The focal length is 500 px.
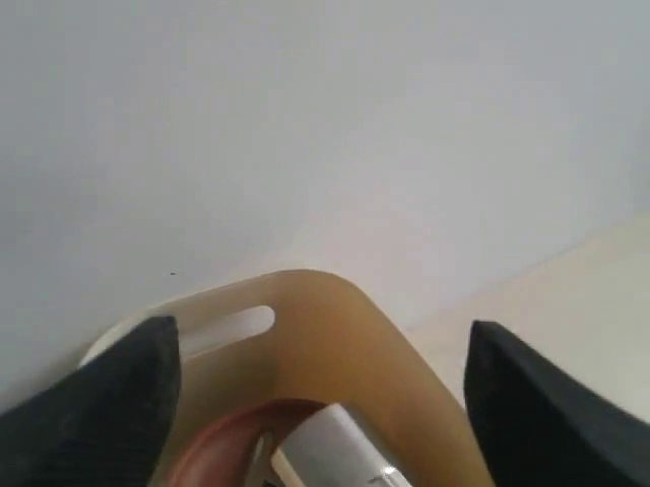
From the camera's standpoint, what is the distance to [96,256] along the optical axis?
0.28m

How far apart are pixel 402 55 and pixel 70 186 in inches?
8.28

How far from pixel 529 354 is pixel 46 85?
21.8 centimetres

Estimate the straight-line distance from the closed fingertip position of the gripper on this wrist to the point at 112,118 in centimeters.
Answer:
18.0

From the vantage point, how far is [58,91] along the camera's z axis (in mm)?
223

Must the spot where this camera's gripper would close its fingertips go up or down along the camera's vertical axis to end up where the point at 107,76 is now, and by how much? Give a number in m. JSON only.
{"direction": "up", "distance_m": 0.098}

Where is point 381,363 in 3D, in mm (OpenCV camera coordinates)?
(37, 90, 314)

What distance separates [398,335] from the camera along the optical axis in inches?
11.99

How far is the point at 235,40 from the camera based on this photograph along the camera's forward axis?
25.6cm

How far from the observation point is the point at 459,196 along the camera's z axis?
0.44 meters

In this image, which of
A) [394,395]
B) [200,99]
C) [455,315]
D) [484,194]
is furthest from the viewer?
[455,315]

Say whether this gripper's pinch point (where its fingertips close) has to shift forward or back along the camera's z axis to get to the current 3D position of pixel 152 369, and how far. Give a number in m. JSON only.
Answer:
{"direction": "back", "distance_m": 0.019}

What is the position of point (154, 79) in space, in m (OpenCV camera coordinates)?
(-0.082, -0.069, 0.245)

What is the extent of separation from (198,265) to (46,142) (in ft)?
0.39

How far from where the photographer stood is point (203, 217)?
0.993 feet

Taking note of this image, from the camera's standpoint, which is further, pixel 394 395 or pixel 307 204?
pixel 307 204

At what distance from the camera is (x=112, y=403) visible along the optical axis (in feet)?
0.28

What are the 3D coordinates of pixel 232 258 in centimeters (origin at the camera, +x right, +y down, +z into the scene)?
(-6.0, 2.5, 33.2)

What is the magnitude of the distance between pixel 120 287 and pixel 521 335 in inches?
15.18

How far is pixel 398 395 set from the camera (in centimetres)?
29.8

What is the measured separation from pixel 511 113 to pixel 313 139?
19.4 cm

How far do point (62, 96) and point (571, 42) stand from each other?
0.38m

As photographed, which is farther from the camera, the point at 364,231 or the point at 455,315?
the point at 455,315

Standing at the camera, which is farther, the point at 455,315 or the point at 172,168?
the point at 455,315

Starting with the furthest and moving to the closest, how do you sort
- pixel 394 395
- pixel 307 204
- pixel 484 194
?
pixel 484 194 > pixel 307 204 > pixel 394 395

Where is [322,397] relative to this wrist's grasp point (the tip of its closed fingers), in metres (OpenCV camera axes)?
(-0.002, 0.101, 0.258)

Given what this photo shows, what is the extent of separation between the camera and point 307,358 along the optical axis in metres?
0.38
